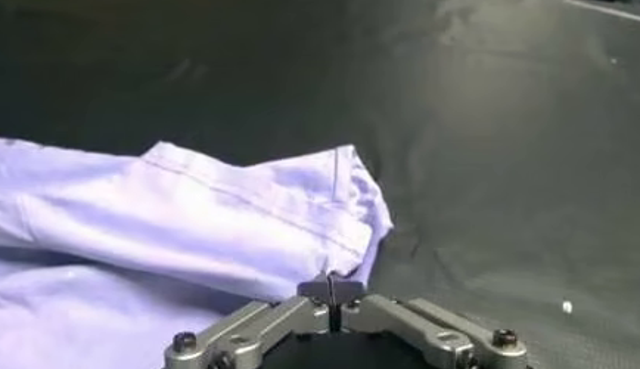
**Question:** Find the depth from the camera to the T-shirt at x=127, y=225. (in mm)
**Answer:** The T-shirt at x=127, y=225 sits about 253 mm away.

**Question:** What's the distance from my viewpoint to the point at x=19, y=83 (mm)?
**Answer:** It's roughly 396 mm from the lens.

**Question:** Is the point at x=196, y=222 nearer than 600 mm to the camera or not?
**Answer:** yes

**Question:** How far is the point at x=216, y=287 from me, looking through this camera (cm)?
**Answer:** The camera is 25.9 cm from the point at x=216, y=287.

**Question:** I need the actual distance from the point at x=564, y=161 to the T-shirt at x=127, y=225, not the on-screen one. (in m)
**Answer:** 0.294 m

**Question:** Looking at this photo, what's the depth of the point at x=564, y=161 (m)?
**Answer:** Its depth is about 0.349 m.

